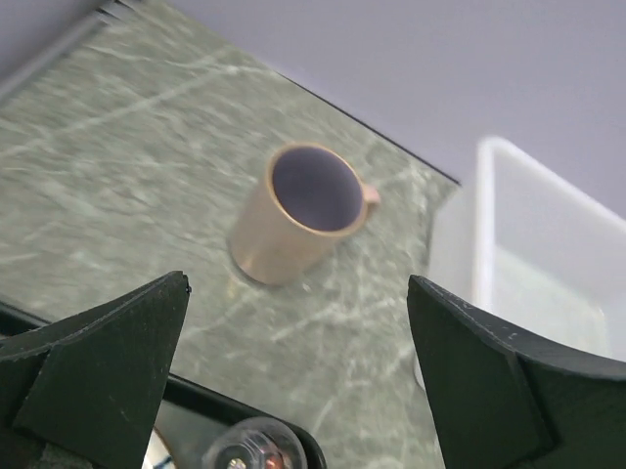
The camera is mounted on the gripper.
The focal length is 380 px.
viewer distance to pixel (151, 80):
423 millimetres
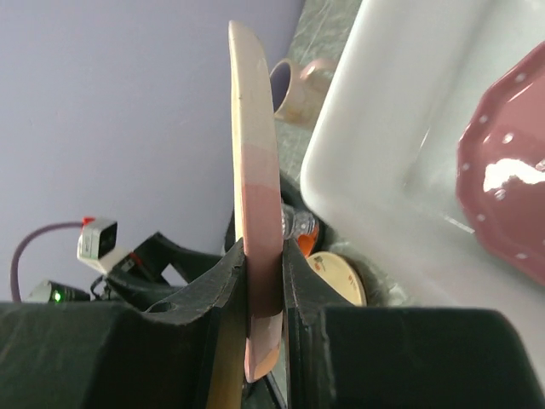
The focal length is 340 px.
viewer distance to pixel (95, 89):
675 millimetres
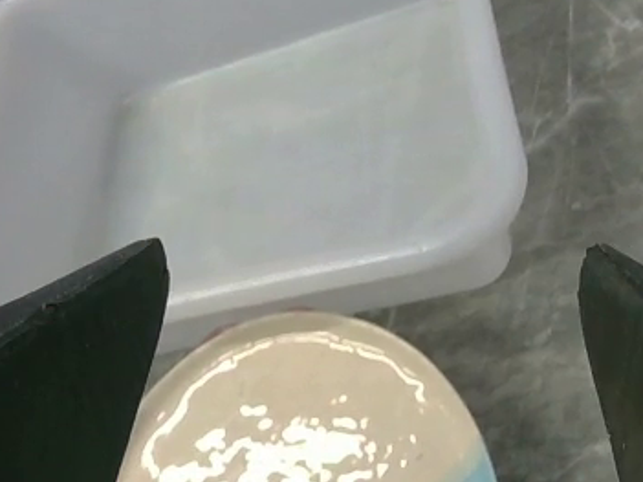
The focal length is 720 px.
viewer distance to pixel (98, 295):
123 millimetres
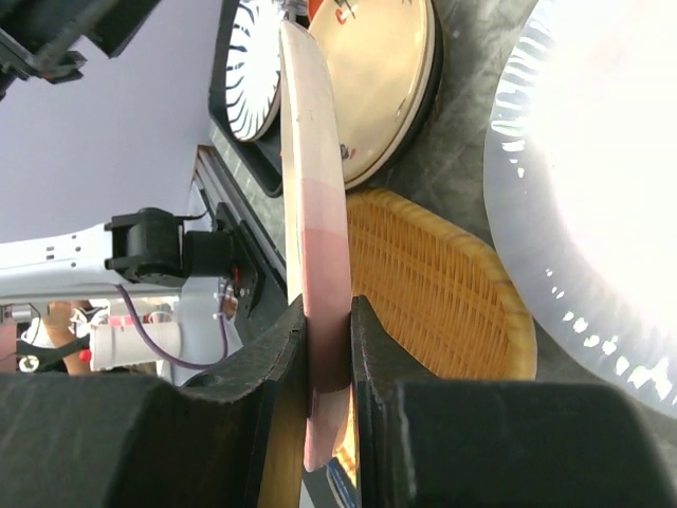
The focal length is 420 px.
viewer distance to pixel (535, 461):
30 millimetres
